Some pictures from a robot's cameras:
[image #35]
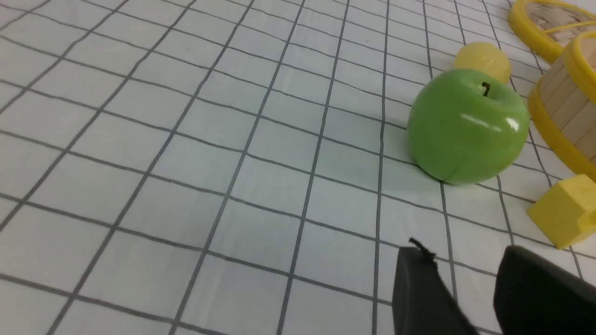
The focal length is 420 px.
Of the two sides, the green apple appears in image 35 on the right.
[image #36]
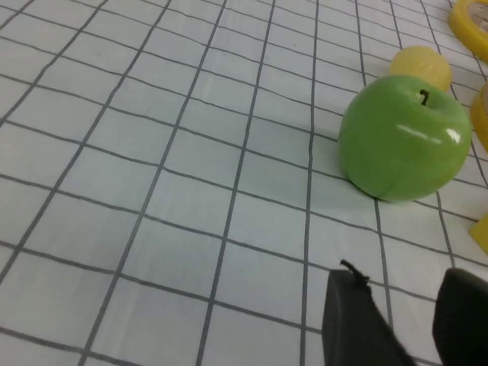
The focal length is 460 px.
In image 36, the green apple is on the right.
